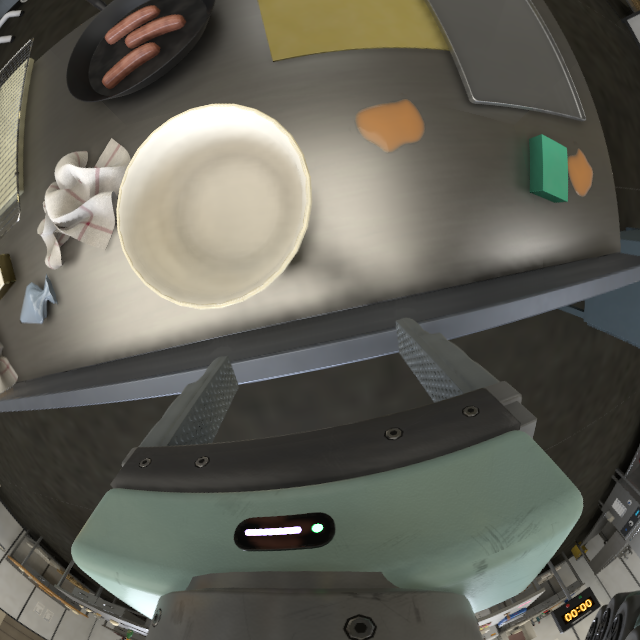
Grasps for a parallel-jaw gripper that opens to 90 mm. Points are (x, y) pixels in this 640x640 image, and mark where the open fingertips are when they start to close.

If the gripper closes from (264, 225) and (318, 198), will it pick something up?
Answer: No

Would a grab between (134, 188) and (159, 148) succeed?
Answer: No

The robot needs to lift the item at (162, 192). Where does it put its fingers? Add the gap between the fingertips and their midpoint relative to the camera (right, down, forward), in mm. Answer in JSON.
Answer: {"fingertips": [[265, 198], [318, 226]], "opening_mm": 64, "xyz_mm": [-30, -113, 286]}

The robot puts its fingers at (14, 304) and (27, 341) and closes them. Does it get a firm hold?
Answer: No

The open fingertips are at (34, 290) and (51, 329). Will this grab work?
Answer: No

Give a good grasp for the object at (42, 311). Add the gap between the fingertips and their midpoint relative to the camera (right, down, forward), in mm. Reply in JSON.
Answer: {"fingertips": [[33, 280], [47, 321]], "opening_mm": 90, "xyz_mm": [-552, -37, 374]}

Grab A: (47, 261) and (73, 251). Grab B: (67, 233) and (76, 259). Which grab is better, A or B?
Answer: A

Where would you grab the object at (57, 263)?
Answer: [[63, 272], [70, 240]]

